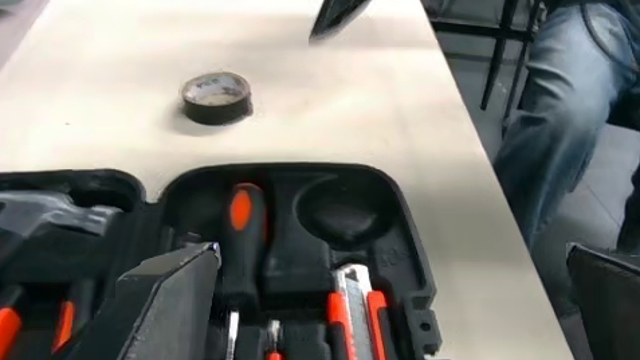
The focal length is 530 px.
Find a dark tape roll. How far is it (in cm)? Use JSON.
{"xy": [215, 98], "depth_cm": 40.7}
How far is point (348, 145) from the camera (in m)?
0.378
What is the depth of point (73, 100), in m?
0.398
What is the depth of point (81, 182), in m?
0.307
